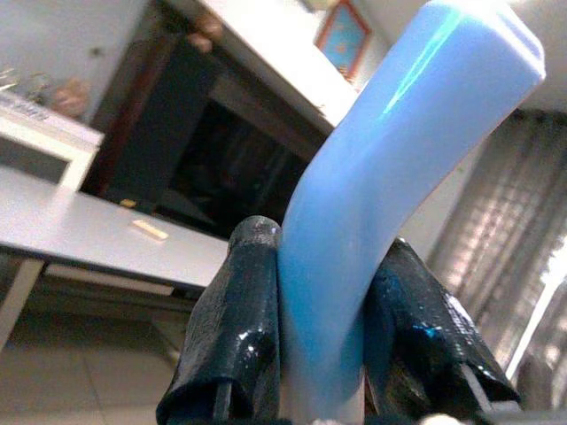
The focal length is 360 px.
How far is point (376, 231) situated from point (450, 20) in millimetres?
39

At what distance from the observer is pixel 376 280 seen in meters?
0.07

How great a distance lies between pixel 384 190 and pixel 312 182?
1.4 cm

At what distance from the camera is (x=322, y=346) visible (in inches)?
2.78

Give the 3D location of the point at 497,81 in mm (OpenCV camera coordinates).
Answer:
(38, -22, 62)

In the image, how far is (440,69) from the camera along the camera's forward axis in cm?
6.2

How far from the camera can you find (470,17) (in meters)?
0.06

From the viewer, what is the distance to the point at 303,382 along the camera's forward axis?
74 mm

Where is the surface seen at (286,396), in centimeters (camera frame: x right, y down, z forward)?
(0.1, 4.0, 7.6)

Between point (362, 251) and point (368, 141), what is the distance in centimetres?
2.0

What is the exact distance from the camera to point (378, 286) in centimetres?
6.6

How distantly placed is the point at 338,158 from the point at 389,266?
0.90 inches

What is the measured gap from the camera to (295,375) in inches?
2.90

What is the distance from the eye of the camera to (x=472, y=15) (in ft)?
0.20

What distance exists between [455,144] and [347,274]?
0.03 metres

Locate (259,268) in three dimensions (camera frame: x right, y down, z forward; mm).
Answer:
(-5, 11, 68)

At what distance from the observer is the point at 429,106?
0.204 ft

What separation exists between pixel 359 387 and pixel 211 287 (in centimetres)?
3.9
